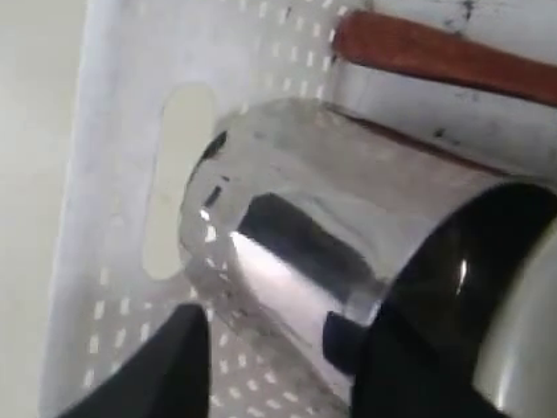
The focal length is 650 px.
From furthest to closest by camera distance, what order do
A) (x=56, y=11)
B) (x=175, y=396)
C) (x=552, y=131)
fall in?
(x=56, y=11)
(x=552, y=131)
(x=175, y=396)

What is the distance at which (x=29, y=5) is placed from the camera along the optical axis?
320 millimetres

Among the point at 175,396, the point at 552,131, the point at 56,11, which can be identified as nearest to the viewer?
the point at 175,396

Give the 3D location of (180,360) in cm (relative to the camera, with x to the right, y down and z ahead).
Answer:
(-1.4, 2.2, 9.4)

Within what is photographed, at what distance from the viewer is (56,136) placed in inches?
12.23

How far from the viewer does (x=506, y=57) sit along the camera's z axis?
17.2 centimetres

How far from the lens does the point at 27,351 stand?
33.4 cm

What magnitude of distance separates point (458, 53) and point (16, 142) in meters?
0.24

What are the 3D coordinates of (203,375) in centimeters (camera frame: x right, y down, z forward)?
(-1.2, 2.6, 10.4)

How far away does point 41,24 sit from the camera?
315 millimetres

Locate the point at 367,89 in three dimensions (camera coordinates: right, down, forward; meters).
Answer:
(0.028, -0.037, 0.202)

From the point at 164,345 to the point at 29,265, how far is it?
0.26 m

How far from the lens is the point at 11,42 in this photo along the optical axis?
1.092 feet

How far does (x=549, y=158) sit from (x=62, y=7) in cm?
23.1

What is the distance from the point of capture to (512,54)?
0.17 m

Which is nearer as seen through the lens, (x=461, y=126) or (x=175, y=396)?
(x=175, y=396)

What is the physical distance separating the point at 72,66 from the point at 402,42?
0.17m

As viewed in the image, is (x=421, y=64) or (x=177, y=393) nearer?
(x=177, y=393)

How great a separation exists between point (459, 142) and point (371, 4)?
0.174 feet

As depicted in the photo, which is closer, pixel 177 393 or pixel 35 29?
pixel 177 393

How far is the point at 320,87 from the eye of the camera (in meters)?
0.21

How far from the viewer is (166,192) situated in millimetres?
258

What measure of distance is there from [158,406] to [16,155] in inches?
11.19
